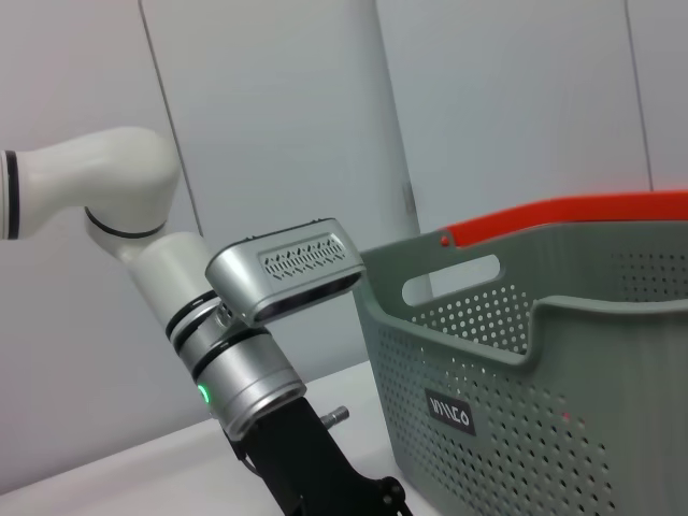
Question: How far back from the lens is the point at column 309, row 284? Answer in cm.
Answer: 41.8 centimetres

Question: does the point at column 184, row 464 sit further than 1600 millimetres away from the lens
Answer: nope

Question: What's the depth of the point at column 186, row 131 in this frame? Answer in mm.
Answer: 814 millimetres

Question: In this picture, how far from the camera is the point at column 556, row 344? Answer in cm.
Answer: 32.0 centimetres

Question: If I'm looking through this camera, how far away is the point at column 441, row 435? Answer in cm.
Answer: 46.5 centimetres

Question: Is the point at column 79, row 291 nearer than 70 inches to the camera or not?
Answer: yep

